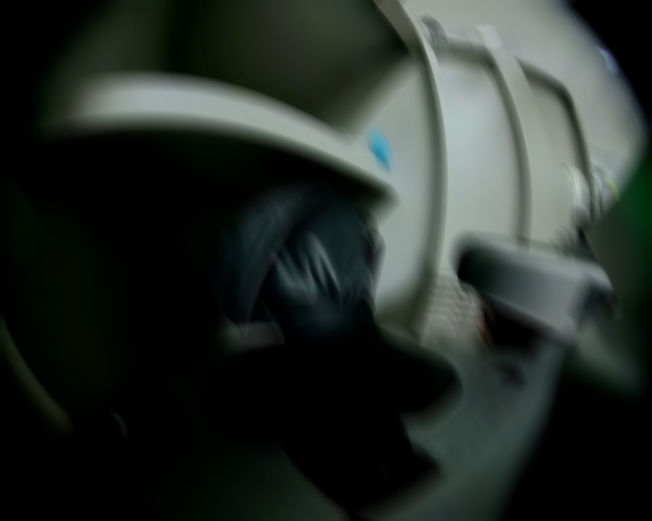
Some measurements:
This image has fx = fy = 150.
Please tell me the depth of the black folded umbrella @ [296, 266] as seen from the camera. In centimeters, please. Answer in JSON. {"result_cm": 9.3}
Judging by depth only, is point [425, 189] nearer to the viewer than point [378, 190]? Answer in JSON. {"result": true}
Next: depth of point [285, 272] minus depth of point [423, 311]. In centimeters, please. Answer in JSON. {"result_cm": -5.4}
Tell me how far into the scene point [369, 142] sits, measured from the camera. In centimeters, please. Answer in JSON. {"result_cm": 14.6}
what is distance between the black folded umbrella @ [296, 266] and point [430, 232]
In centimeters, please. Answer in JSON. {"result_cm": 14.4}
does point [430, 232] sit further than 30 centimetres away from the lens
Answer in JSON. {"result": false}
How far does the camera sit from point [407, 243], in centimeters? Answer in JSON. {"result_cm": 16.6}
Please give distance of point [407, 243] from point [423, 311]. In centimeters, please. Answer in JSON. {"result_cm": 8.0}
